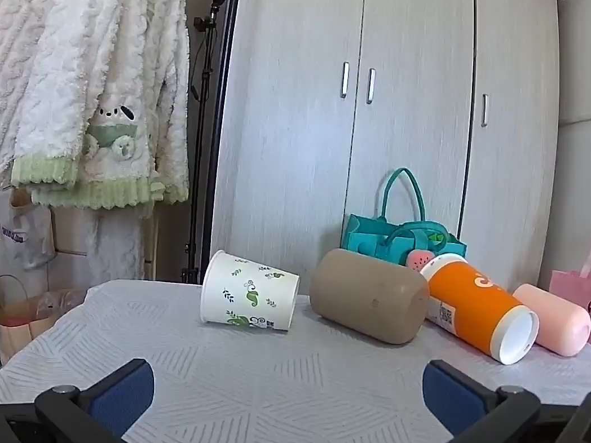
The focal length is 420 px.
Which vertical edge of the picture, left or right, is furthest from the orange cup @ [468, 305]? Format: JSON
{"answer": "left"}
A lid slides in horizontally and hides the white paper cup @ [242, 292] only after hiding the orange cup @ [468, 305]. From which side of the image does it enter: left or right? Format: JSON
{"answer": "right"}
